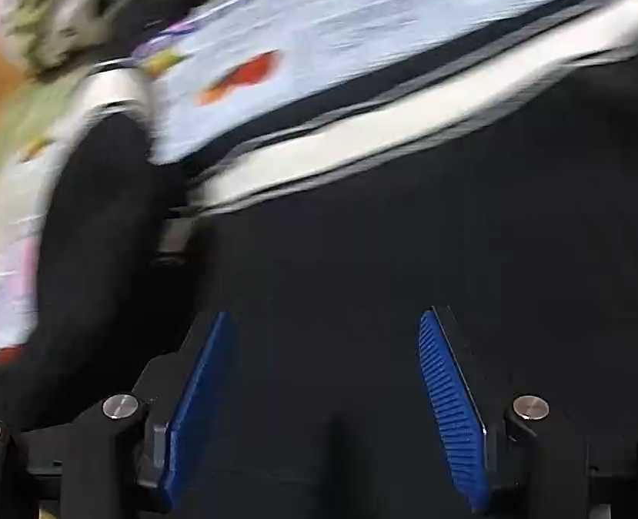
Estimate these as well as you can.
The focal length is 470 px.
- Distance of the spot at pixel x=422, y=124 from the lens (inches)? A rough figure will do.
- about 10 in
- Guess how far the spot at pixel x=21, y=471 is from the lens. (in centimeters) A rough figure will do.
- about 6 cm
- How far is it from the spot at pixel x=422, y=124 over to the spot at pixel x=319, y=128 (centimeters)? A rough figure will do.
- about 7 cm
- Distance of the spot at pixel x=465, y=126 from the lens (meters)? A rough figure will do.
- about 0.23 m
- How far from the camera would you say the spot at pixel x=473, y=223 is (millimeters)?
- about 203 mm
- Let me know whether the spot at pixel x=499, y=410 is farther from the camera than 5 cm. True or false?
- true
